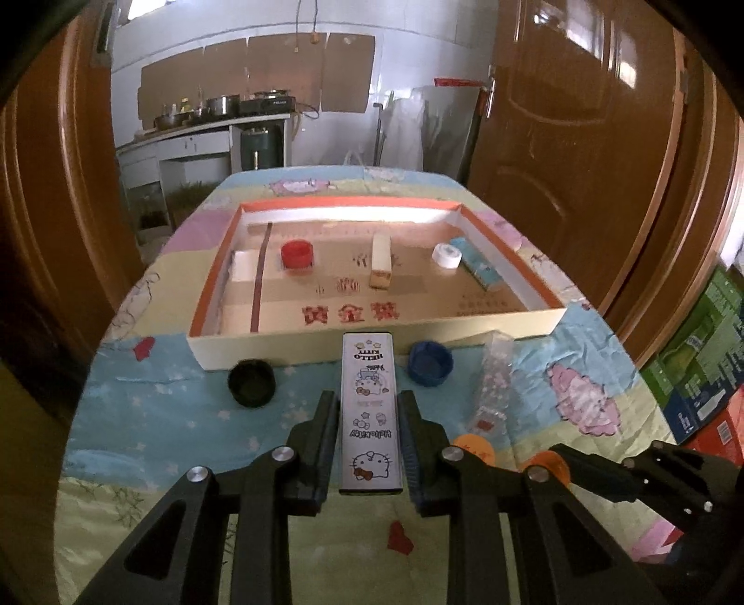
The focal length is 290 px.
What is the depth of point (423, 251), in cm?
30.1
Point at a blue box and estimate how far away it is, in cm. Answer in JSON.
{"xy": [479, 268], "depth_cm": 27.6}
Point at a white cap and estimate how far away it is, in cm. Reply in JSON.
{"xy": [446, 256], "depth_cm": 27.6}
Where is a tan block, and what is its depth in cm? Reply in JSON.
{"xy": [381, 261], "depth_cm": 24.3}
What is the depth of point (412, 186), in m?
0.515
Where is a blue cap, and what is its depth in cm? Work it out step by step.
Position in the image: (430, 363)
Opposite edges: (408, 357), (451, 370)
Span in the image = √((451 - 408)² + (370 - 357)²) = 45 px
Actual span ≈ 3.0 cm
Depth = focal length × actual span / span in the image = 290 × 3.0 / 45 = 19.3 cm
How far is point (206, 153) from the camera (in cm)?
125.8
